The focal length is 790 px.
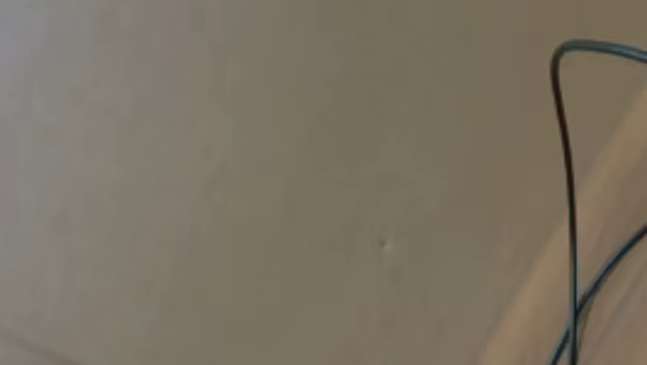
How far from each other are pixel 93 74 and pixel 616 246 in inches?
15.21

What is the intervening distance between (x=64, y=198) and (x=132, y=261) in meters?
0.065

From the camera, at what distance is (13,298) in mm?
631

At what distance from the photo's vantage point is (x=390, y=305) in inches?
24.79

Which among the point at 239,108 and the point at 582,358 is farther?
the point at 239,108

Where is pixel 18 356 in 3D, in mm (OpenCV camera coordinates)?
(-225, 133, 636)

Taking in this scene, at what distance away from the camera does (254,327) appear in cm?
63.3

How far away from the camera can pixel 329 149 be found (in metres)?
0.617

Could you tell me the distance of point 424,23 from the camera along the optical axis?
605mm

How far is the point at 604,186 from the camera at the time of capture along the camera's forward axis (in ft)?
1.872

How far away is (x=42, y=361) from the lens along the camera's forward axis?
637 millimetres

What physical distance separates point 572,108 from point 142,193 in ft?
1.098

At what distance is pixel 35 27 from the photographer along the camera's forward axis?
0.607m

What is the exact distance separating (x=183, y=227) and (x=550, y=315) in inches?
11.11

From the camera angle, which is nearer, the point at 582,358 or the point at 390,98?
the point at 582,358

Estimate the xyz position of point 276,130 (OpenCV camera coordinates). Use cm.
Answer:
(-3.2, -3.8, 61.5)

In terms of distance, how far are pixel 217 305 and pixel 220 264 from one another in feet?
0.108

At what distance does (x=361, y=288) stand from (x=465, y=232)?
0.310 ft

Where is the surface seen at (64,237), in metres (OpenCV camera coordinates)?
(-0.185, 0.042, 0.625)

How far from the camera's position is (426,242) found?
0.624 m

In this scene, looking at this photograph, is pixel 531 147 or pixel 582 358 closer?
pixel 582 358
